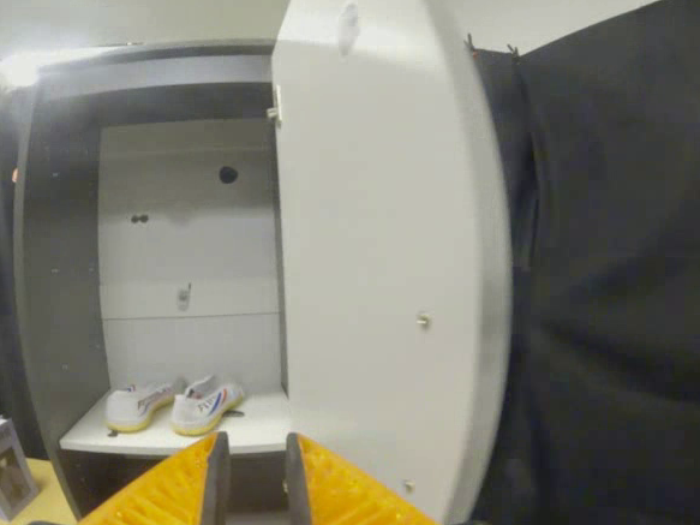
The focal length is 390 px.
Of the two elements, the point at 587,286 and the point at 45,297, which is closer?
the point at 45,297

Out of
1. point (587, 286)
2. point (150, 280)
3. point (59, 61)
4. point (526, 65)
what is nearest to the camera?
point (59, 61)

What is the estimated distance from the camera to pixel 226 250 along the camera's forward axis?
2.338ft

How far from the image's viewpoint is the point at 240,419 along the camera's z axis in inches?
20.60

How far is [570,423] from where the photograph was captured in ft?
2.659

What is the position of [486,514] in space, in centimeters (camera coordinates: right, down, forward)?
(51.9, 93.8, 100.2)

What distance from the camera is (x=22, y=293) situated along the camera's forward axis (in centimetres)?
34.7

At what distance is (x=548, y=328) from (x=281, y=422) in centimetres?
76.7

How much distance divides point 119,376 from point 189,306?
218 millimetres

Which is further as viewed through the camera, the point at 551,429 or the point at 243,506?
the point at 551,429

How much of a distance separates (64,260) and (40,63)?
0.355 meters

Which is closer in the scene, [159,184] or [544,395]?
[159,184]

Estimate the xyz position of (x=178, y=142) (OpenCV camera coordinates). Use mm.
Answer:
(-331, -283, 700)

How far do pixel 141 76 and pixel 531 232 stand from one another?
1003 millimetres

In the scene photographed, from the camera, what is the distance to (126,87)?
433 millimetres

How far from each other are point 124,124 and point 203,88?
0.266 metres

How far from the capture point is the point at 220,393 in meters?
0.554

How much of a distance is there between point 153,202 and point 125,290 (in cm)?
20.2

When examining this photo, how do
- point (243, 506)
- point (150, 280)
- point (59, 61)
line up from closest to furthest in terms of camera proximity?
1. point (59, 61)
2. point (243, 506)
3. point (150, 280)

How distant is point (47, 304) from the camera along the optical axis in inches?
16.11

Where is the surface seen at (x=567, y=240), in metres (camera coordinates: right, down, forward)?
(0.574, -0.070, 0.918)

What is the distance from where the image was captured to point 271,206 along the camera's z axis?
74.6 centimetres

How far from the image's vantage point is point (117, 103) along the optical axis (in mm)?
495
